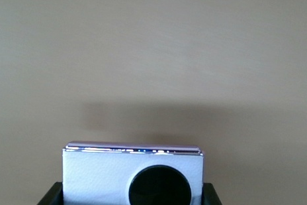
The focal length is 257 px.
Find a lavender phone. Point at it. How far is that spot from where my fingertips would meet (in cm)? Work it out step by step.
Where the fingertips would meet: pixel (133, 191), depth ≈ 16.4 cm
Lavender phone: pixel (133, 194), depth ≈ 12.8 cm
Forward = object depth - fingertip depth = 12.8 - 16.4 = -3.6 cm
Right of the fingertips ≈ 0.2 cm
Down from the fingertips ≈ -1.2 cm
Distance = sqrt(forward^2 + right^2 + down^2) = sqrt((-3.6)^2 + 0.2^2 + (-1.2)^2) = 3.8 cm
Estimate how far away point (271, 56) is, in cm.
24.4
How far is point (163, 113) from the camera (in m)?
0.260
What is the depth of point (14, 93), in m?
0.281
